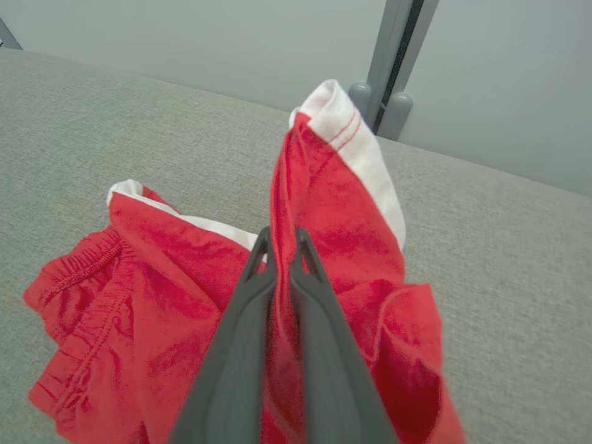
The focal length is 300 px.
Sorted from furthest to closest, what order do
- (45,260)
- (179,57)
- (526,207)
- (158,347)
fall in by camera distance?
(179,57), (526,207), (45,260), (158,347)

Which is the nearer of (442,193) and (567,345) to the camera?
(567,345)

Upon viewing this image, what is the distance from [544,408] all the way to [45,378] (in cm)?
25.5

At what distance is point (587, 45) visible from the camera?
357 millimetres

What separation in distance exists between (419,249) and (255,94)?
51.3cm

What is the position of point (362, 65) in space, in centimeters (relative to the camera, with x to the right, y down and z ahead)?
(10.8, -25.4, 48.5)

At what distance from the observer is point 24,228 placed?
20.4cm

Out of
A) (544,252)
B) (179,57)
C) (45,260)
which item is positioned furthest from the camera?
(179,57)

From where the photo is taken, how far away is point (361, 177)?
0.430 feet

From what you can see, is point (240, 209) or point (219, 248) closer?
point (219, 248)

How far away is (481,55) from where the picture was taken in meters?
0.415

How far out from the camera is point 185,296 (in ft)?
0.473

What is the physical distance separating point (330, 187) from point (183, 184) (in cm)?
14.9

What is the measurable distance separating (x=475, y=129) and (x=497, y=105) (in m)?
0.049

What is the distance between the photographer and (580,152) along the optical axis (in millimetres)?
459

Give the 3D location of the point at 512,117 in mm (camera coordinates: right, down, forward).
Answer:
(333, -161, 461)

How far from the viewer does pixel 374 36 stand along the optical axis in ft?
1.465

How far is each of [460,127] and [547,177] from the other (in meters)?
0.174

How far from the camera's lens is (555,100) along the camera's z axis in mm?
421

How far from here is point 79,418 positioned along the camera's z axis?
12.7 centimetres

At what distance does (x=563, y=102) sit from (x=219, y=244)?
0.521 meters

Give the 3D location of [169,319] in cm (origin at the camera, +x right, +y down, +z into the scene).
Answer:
(-5.9, 4.5, 13.8)

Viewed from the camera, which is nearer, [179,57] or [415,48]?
[415,48]
